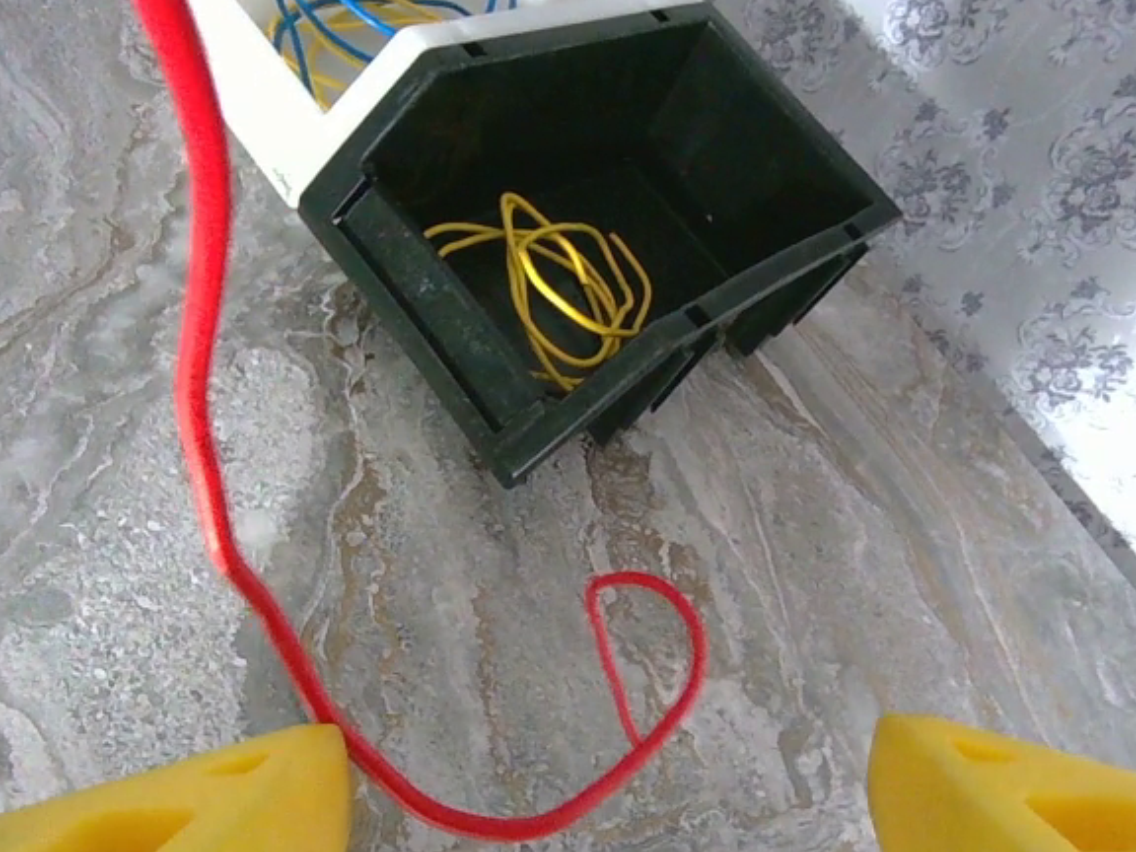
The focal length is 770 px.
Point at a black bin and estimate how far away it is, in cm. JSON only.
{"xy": [645, 129], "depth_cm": 34.5}
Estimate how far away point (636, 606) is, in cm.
26.5
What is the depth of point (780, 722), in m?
0.266
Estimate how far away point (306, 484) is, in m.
0.242
